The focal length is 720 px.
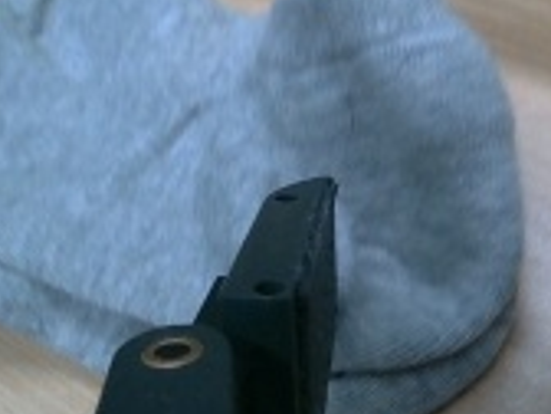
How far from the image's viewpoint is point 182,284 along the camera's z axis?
0.364 feet

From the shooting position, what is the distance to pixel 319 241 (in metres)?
0.084

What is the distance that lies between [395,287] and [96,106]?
0.279 feet

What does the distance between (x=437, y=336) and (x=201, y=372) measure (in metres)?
0.041

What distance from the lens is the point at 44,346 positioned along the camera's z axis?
14.3cm

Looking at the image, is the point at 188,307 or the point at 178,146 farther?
the point at 178,146

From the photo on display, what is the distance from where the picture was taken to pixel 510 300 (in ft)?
0.340

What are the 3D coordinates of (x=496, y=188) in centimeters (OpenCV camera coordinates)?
(3.0, -0.2, 9.3)

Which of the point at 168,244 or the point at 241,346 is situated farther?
the point at 168,244

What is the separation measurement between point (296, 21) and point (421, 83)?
2.3 cm

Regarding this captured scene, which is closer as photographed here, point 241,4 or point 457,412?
point 457,412

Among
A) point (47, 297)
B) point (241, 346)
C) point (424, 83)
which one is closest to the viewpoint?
point (241, 346)

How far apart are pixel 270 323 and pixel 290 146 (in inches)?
1.93

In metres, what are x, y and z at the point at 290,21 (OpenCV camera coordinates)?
(0.002, -0.027, 0.105)

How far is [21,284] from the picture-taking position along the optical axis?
0.140 metres

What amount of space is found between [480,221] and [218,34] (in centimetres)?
8.0

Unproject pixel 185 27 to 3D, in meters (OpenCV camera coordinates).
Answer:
(-0.018, -0.037, 0.154)

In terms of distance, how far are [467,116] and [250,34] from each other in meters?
0.068

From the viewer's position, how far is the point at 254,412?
73 mm

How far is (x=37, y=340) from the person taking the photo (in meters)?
0.142

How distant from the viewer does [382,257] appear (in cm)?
10.2

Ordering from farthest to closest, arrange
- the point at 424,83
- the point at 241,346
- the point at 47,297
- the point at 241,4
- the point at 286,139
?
the point at 241,4
the point at 47,297
the point at 286,139
the point at 424,83
the point at 241,346

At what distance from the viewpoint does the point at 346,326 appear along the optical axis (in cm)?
9.8
